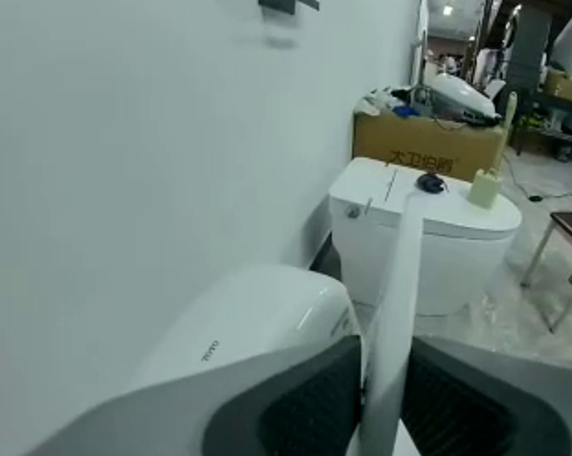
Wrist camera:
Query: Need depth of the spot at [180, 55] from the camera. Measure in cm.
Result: Around 42.1 cm.
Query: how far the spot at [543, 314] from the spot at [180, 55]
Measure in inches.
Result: Around 61.0 in.
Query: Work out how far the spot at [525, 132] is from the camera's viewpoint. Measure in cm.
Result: Around 275.6 cm.
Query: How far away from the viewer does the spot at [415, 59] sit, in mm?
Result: Around 3305 mm.
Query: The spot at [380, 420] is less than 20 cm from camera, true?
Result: Yes.
